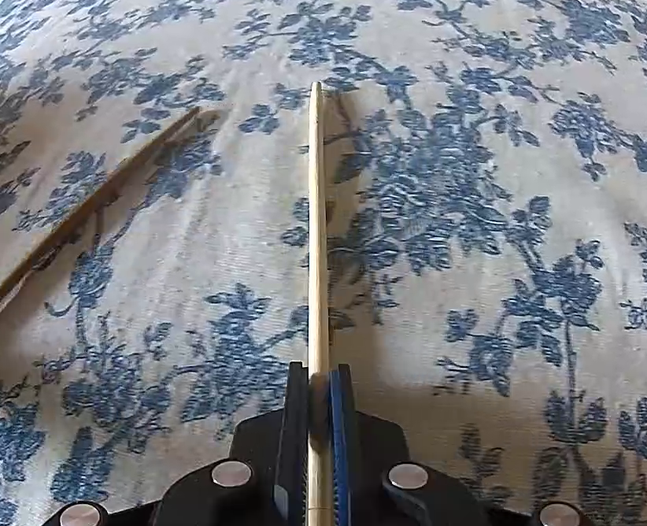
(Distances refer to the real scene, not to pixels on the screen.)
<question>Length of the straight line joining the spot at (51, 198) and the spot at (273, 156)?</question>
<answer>9.3 centimetres</answer>
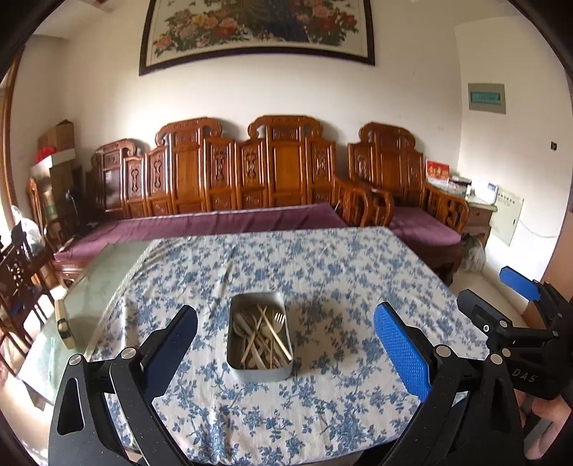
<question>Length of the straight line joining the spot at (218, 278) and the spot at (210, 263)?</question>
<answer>9.5 centimetres</answer>
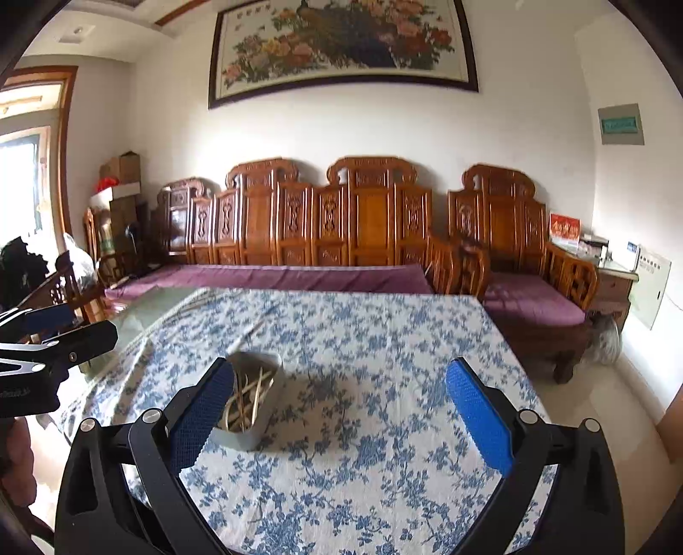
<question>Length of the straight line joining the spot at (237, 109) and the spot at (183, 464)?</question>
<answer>194.1 centimetres</answer>
